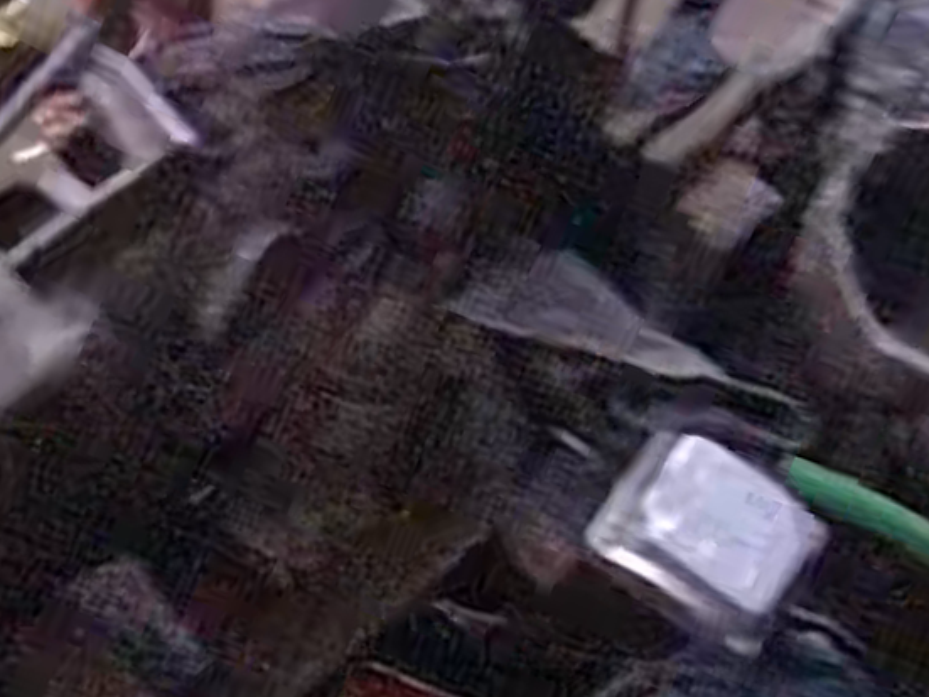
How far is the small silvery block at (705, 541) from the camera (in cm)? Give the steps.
Opposite edges: (619, 476), (790, 590)
Physical size ≈ 9.0 cm
Size in the image = sqrt((790 - 619)^2 + (590 - 476)^2) = 206 px
Focal length ≈ 1190 px
Distance = focal length * physical size / size in the image = 1190 * 9.0 / 206 = 52.0 cm
